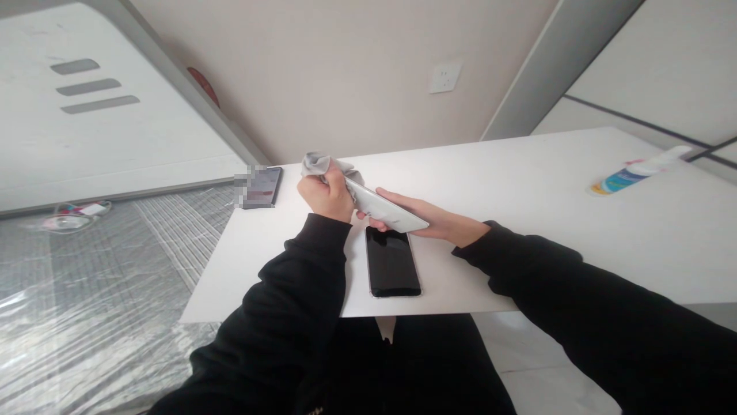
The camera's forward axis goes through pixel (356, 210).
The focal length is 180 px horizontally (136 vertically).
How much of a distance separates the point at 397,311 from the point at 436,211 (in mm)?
177

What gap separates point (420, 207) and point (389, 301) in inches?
6.71

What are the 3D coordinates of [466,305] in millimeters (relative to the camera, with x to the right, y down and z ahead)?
(135, 156, 225)

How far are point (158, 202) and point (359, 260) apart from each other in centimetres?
96.7

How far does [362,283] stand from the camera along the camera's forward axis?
26.5cm

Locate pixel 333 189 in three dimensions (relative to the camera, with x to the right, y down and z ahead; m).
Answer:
(-0.028, -0.032, 0.215)

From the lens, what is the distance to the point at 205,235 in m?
0.600

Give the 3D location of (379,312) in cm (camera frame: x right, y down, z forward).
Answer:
(2.9, 17.5, 23.7)

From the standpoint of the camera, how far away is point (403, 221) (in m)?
0.243

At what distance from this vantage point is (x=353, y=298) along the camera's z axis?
0.840ft

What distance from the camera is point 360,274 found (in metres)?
0.275

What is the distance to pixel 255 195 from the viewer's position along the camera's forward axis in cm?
42.1

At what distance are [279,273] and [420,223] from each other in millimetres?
190

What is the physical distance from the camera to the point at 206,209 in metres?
0.686

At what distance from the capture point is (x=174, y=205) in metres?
0.732

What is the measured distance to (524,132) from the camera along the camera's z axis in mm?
671
